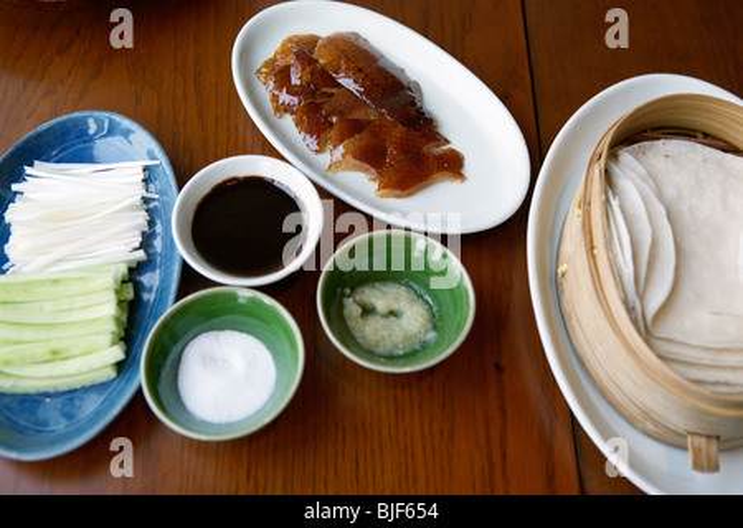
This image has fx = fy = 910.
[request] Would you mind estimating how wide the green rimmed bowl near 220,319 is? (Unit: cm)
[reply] 8.1cm
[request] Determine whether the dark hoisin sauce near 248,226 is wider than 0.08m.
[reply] no
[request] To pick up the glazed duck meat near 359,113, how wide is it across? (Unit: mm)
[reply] 72mm
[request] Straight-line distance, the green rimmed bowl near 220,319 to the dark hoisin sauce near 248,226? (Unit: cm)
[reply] 5.6cm
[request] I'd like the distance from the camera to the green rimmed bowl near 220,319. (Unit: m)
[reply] 0.452m
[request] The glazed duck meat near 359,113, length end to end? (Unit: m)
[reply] 0.131m
